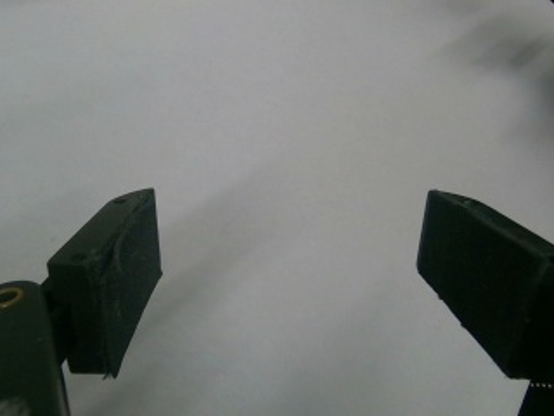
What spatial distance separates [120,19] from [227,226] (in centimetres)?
12.4

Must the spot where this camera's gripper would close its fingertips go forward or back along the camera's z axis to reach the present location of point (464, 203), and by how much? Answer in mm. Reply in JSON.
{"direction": "back", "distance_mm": 21}

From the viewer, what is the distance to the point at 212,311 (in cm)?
14.1

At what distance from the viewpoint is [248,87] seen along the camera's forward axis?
0.203 meters

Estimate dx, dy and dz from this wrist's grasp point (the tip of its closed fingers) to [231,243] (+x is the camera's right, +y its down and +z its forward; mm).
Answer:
(-22, 9, 44)

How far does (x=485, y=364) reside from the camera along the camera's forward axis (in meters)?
0.182

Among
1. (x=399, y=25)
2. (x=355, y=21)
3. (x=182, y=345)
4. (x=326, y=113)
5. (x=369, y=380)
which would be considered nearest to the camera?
(x=182, y=345)

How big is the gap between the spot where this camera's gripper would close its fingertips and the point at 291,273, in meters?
0.055

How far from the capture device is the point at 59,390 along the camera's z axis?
0.047 m

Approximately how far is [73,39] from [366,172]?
0.163 metres

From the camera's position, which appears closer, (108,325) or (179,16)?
(108,325)

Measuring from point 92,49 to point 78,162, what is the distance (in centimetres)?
6.4

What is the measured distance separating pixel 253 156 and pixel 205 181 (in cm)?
3.0

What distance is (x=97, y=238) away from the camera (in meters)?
0.073

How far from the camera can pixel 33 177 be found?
0.136 metres

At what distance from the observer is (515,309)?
0.076 meters

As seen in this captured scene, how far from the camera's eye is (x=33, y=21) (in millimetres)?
166

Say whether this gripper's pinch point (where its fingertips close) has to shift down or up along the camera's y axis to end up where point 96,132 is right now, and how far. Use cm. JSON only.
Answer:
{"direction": "up", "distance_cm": 3.9}

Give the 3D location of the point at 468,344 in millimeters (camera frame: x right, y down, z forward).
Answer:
(90, 64, 184)

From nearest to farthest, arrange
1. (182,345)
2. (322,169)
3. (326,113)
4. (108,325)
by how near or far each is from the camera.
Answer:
(108,325)
(182,345)
(322,169)
(326,113)

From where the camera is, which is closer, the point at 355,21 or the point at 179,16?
the point at 179,16

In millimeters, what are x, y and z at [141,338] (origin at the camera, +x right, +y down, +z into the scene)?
(-47, 46, 127)

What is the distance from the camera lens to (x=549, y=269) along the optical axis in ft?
0.231

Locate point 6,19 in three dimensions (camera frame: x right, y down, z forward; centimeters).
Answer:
(-12.4, -8.6, 16.1)

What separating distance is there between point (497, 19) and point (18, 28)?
0.405 m

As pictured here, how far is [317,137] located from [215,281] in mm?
101

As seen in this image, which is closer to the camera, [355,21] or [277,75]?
[277,75]
